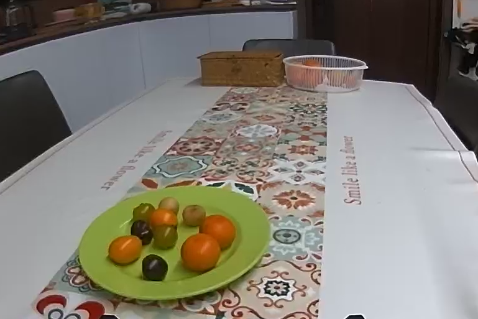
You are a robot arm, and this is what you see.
To put the white basket at pixel column 310, row 73 at the green plate at pixel column 124, row 280, which way in the frame must it move? Select up or down.
1: up
2: down
-> 2
hey, in this photo is the woven box at pixel column 220, row 67 on the left or right side of the white basket at pixel column 310, row 73?
1: right
2: left
-> 2
Relative to where the white basket at pixel column 310, row 73 is in the frame, is the green fruit at pixel column 165, row 235 up or down?
1: up
2: down
-> 2
On the screen, to get to the woven box at pixel column 220, row 67, which vertical direction does the green fruit at pixel column 165, row 235 need to take?
1: up
2: down
-> 1
Relative to the orange at pixel column 199, row 252, is the white basket at pixel column 310, row 73 up or down in the image?
1: up
2: down
-> 1
Horizontal direction for moving the green plate at pixel column 124, row 280 to the orange at pixel column 199, row 252? (left/right)
1: right
2: left
-> 1
Which way must the white basket at pixel column 310, row 73 move to reach the green fruit at pixel column 165, row 235, left or right?
1: left
2: right
-> 1
Is the orange at pixel column 199, row 252 narrow enough for the jaws at an opening of 0.9 inches?
1: No
2: Yes
-> 1
